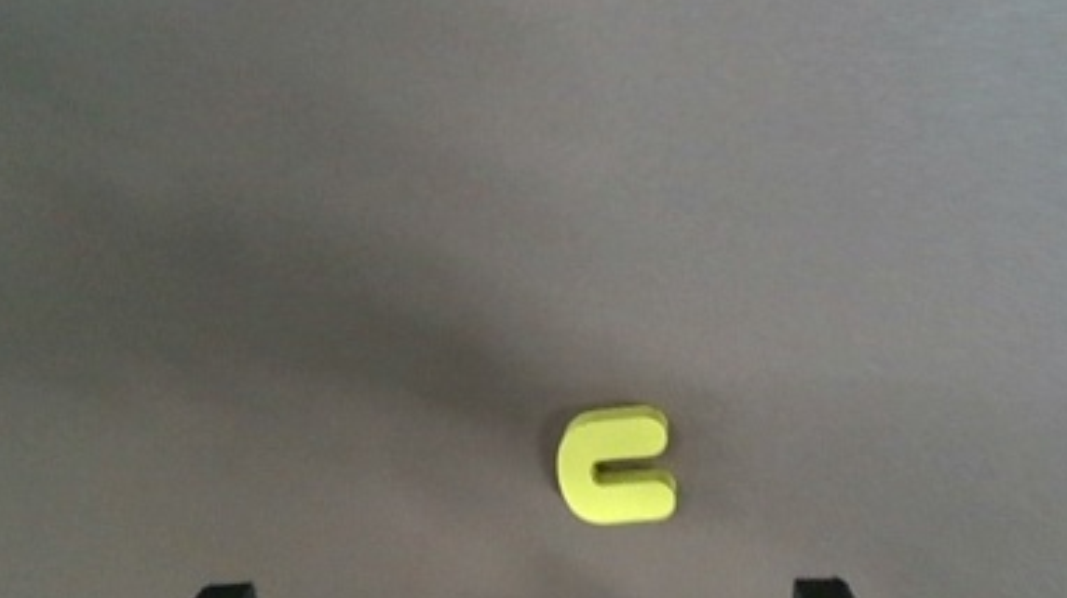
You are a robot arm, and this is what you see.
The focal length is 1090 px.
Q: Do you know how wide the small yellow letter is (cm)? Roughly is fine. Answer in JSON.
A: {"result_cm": 2}
